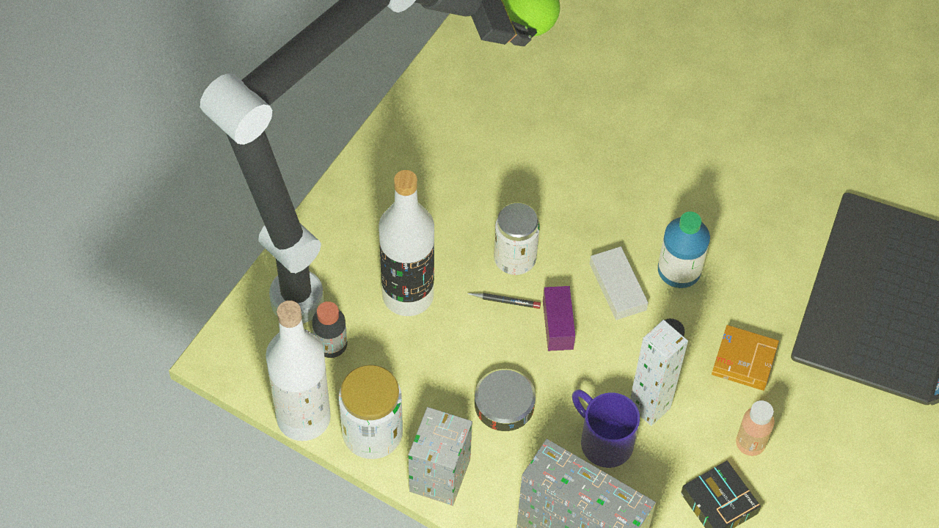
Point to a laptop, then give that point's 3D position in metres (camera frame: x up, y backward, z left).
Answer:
(877, 301), at (-0.055, -2.610, -0.593)

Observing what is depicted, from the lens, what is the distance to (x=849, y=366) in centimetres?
255.5

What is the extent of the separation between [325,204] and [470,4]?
1.445 ft

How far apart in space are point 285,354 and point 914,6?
1.25 meters

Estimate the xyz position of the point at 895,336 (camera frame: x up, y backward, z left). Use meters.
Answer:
(-0.105, -2.579, -0.613)

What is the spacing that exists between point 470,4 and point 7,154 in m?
1.46

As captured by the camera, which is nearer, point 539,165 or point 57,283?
point 539,165

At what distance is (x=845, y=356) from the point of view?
2562mm

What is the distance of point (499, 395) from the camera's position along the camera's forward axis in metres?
2.50

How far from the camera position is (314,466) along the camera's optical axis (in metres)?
3.21

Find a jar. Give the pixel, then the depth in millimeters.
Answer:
(371, 411), 2370 millimeters

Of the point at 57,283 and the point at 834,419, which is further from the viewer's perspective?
the point at 57,283

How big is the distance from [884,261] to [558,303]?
19.47 inches

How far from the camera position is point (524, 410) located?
2.48m

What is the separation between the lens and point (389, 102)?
2792mm

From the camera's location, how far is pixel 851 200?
2.70 meters

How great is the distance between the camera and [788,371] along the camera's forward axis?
2.56 m

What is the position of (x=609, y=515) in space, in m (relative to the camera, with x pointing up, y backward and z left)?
(-0.311, -2.216, -0.174)
